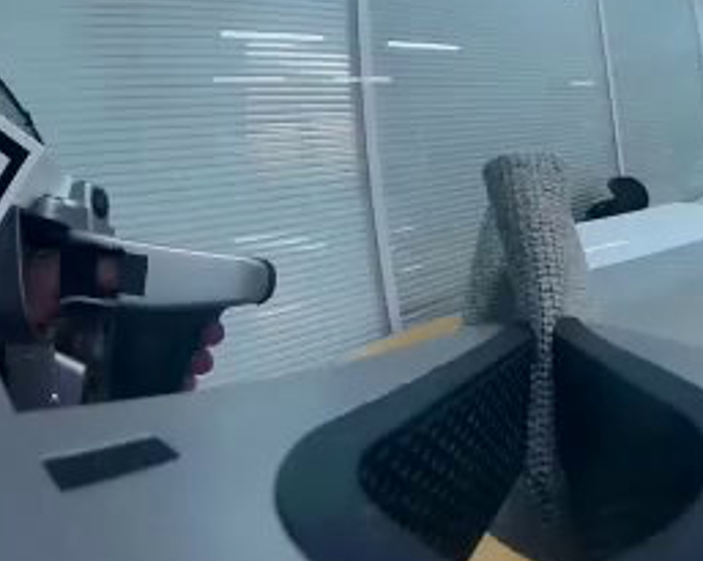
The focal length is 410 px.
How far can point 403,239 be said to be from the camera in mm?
1171

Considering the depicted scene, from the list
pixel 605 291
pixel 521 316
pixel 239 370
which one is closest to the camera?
pixel 521 316

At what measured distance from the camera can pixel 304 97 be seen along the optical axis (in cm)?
101.1

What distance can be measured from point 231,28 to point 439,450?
42.49 inches

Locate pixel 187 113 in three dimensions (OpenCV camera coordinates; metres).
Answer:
(-0.388, -0.340, 0.941)

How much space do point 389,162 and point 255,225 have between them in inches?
14.78

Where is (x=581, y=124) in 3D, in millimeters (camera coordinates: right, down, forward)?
(843, -559, 1324)

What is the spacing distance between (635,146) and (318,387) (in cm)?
192.1

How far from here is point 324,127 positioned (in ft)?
3.423

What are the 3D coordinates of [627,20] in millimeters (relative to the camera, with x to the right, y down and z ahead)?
(1194, -1145, 1322)

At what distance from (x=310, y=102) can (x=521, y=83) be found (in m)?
0.719

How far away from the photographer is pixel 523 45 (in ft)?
3.848

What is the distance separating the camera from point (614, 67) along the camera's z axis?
1335mm

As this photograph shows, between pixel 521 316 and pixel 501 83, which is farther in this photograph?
pixel 501 83

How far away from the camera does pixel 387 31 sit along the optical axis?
102.8cm

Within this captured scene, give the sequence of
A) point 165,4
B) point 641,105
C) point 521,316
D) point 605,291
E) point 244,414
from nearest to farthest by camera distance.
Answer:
point 244,414 → point 521,316 → point 605,291 → point 165,4 → point 641,105

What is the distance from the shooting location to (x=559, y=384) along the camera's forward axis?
10.1 centimetres

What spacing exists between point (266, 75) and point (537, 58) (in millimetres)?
920

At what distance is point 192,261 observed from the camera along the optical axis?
8.12 inches

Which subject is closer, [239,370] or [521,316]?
[521,316]

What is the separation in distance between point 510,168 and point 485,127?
121.1cm

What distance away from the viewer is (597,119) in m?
1.347

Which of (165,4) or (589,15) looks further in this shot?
(589,15)
